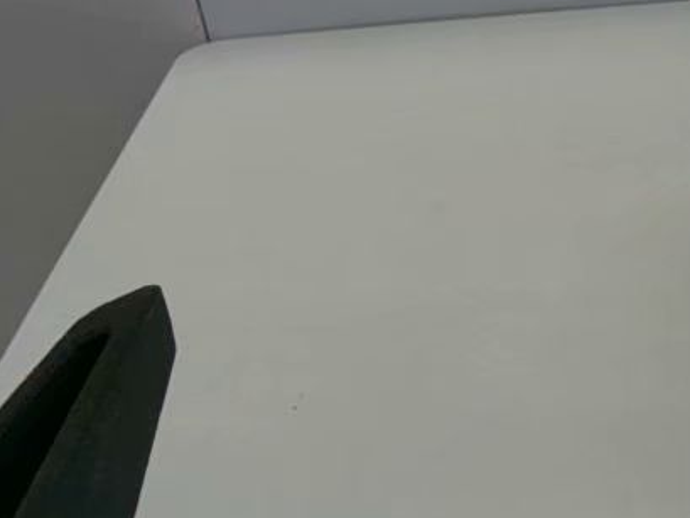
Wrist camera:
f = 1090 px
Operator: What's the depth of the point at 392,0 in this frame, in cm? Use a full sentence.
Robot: In camera coordinates, the point at 392,0 has a depth of 73.8 centimetres.
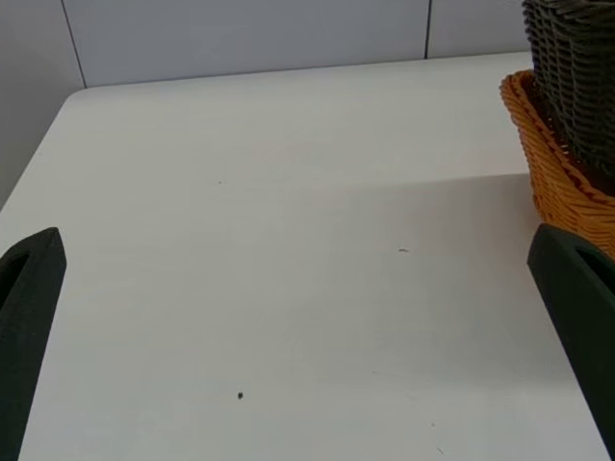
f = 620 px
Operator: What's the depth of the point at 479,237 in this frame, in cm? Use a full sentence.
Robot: In camera coordinates, the point at 479,237 has a depth of 47.2 centimetres.
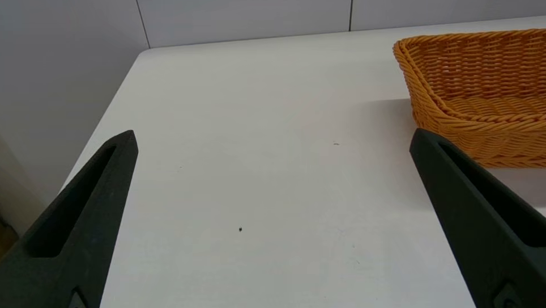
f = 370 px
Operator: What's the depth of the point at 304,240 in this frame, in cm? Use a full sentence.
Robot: In camera coordinates, the point at 304,240 has a depth of 35.3 centimetres.
